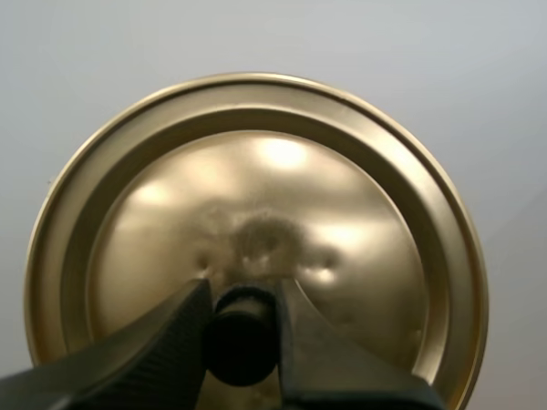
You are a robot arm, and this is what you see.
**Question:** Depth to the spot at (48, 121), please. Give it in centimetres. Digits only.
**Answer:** 46.7

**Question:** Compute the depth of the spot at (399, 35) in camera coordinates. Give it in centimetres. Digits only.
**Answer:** 46.1

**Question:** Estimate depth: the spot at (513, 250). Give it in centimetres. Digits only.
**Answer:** 51.2

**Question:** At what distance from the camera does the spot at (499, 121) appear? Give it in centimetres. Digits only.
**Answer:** 47.5

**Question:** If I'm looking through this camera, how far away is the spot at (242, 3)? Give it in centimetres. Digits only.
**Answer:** 45.8

